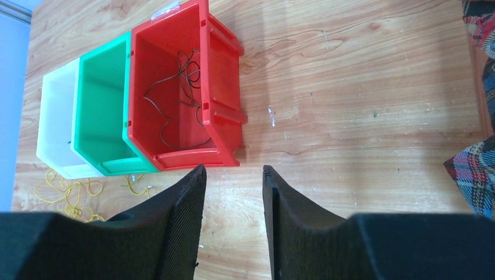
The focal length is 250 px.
Relative to my fingertips, how far to the side is the white bin at <55, 154>, in millimeters? -> left: 321 mm
Relative to my fingertips, how far to the side is the red plastic bin at <186, 30>, in millimeters? -> left: 67 mm
Relative to my fingertips, how far to the side is the green plastic bin at <102, 143>, in millimeters? -> left: 212 mm
How much does the wrist need to advance for the fingertips to be even with the red plastic bin at <186, 30>, in millimeters? -> 217 mm
Give the depth of the white bin at <55, 154> relative to the camera. Answer in millimeters. -> 429 mm
Along the approach direction, how far must the gripper still advance to reach the green plastic bin at <102, 143>, in millimeters? -> 158 mm
